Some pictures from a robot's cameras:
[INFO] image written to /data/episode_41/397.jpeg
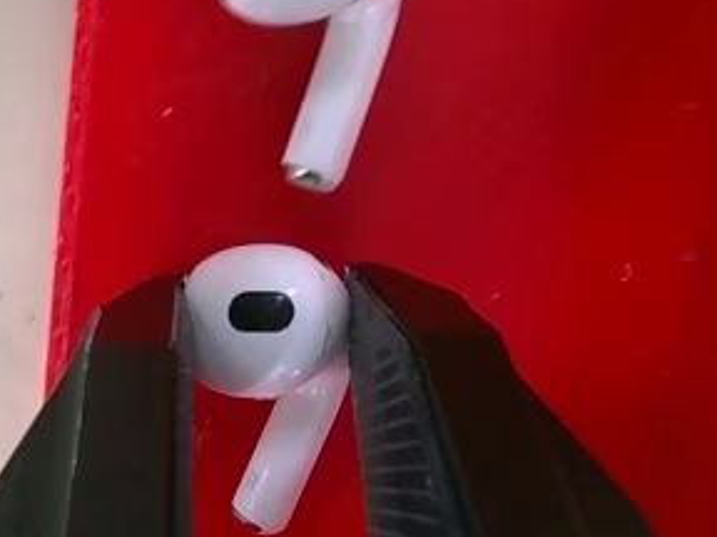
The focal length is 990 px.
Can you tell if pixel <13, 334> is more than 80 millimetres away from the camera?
Yes.

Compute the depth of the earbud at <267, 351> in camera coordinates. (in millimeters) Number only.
97

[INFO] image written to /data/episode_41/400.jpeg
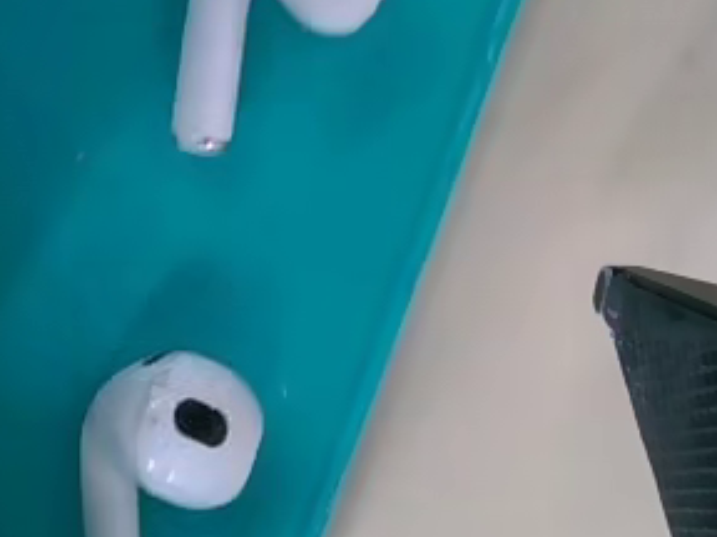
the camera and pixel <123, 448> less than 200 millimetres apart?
Yes.

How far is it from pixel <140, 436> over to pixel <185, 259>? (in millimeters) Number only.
22

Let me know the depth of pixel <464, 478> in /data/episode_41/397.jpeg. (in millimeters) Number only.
67

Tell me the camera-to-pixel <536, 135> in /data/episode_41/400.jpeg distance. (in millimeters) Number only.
127

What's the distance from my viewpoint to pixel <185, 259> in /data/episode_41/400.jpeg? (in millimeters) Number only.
119

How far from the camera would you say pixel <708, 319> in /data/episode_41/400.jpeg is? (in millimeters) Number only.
88

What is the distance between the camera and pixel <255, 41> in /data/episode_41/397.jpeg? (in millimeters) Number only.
109

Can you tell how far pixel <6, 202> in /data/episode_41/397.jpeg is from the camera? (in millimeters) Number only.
108

